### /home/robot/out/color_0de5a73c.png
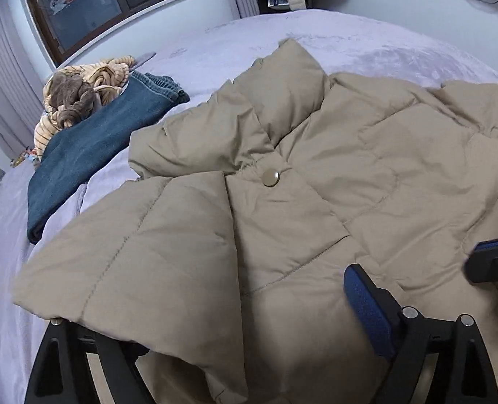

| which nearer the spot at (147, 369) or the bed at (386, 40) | The spot at (147, 369). |
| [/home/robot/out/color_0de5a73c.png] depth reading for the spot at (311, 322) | 10.7 centimetres. |
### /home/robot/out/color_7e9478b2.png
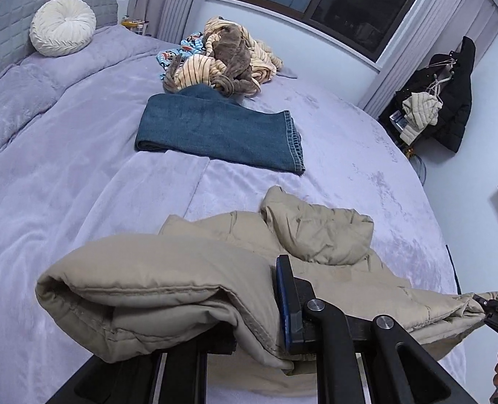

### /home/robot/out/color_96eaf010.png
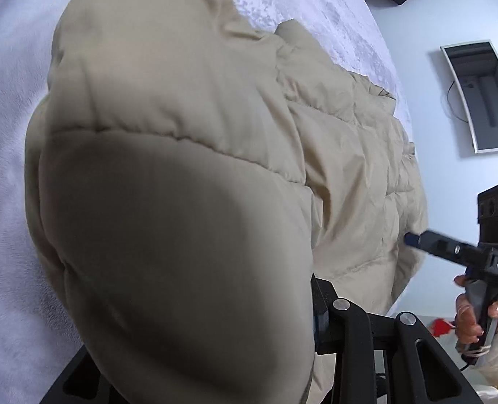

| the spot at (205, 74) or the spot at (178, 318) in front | The spot at (178, 318). |
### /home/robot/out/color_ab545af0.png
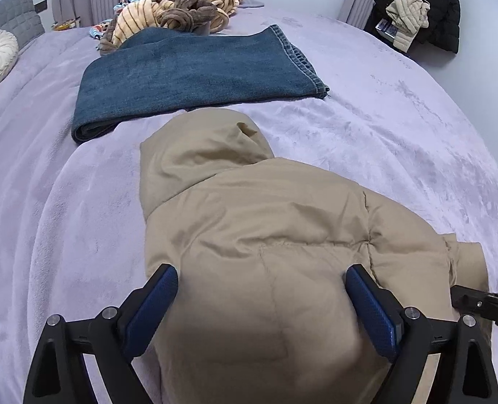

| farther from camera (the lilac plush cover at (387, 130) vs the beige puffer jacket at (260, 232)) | The lilac plush cover. |
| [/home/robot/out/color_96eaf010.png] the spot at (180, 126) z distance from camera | 7.4 centimetres. |
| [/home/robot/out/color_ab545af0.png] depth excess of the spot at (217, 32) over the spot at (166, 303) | 41.2 centimetres. |
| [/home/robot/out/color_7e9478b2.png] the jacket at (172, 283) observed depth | 6.3 centimetres. |
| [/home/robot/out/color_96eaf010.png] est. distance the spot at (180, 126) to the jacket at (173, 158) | 1.5 centimetres. |
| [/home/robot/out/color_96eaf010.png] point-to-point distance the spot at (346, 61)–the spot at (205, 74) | 39.9 centimetres. |
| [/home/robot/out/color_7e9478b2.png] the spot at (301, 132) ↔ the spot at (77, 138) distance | 67.1 centimetres. |
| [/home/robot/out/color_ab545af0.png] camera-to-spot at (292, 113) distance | 31.3 centimetres. |
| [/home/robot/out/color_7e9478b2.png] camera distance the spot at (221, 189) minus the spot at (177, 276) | 39.1 centimetres. |
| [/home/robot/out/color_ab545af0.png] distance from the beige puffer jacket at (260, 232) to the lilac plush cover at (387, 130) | 35.2 centimetres. |
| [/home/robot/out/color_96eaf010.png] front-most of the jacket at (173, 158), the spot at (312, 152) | The jacket at (173, 158). |
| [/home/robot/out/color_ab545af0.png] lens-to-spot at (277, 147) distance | 27.3 centimetres. |
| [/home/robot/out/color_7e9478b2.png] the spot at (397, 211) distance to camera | 64.9 centimetres. |
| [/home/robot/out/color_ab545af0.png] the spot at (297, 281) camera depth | 8.9 centimetres. |
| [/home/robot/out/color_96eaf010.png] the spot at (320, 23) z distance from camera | 30.2 centimetres. |
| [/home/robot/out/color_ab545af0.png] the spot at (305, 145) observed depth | 28.0 centimetres. |
